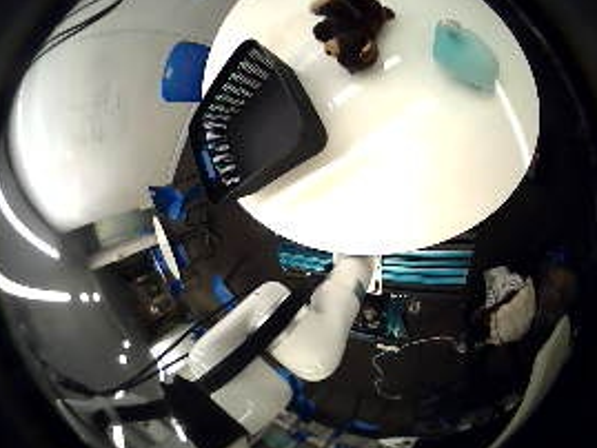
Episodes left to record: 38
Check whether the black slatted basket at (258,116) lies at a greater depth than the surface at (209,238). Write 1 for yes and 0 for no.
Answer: 0
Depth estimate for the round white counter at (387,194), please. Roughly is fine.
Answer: 30 centimeters.
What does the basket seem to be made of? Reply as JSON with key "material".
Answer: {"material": "plastic"}
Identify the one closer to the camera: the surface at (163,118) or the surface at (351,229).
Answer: The surface at (351,229).
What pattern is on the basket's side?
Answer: Rows of slotted openings
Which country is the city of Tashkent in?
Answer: Uzbekistan
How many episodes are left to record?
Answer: 38 episodes
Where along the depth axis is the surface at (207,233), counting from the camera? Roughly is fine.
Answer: 255 centimeters.
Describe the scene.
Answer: A wide-angle view looks down on a round white table holding a dark basket, a brown fuzzy toy and a teal object. Below it are a white robot arm, cables and a dark floor. Blue chairs and a pale wall or board appear to the left.
